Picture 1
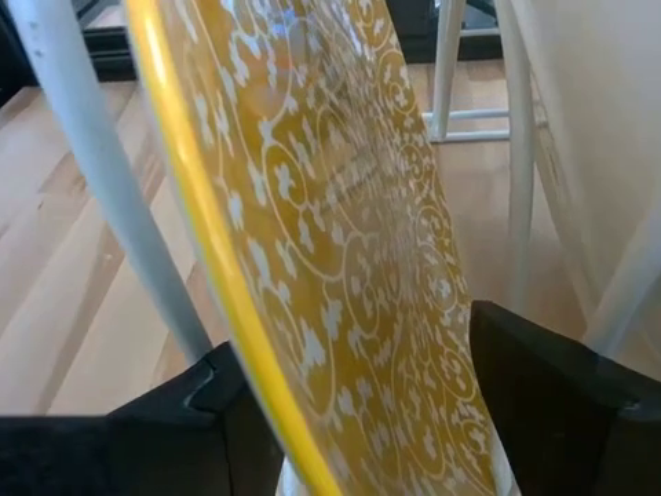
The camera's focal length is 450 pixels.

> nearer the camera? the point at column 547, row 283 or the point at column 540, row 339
The point at column 540, row 339
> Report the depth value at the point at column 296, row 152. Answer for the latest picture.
About 8.3 centimetres
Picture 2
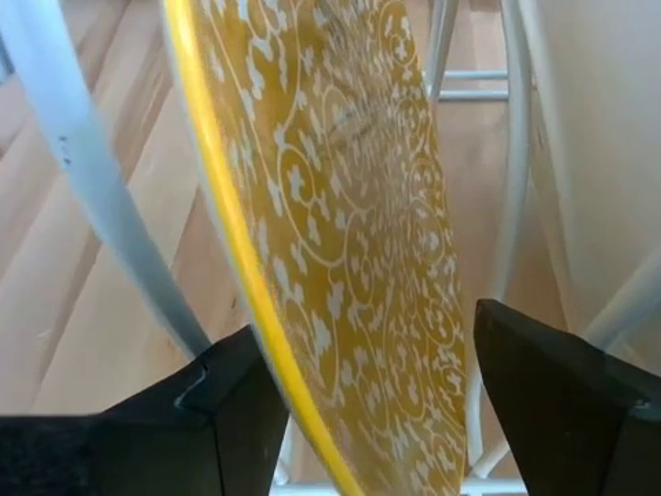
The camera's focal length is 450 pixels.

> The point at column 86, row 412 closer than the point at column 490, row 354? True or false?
False
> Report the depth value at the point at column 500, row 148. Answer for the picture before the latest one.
About 28.4 centimetres
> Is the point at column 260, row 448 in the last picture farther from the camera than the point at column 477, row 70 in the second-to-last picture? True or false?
False
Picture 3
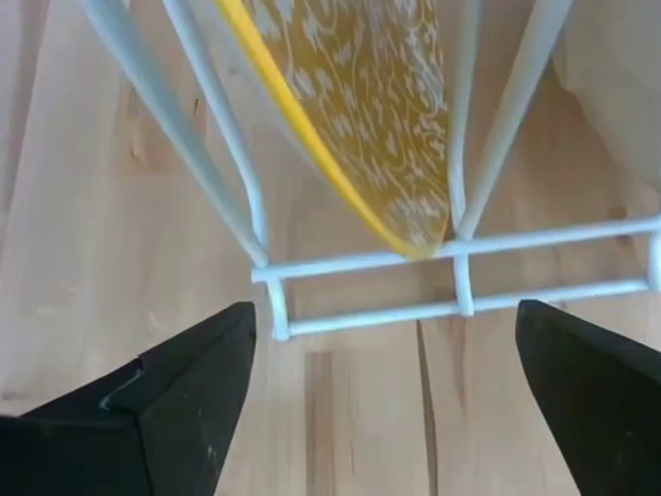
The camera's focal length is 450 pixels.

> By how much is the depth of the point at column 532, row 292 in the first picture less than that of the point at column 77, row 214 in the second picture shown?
5.4 centimetres
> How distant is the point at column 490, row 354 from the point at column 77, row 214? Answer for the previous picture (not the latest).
About 24.9 centimetres
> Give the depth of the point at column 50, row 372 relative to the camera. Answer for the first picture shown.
About 21.8 centimetres
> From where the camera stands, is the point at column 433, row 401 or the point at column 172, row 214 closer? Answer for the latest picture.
The point at column 433, row 401
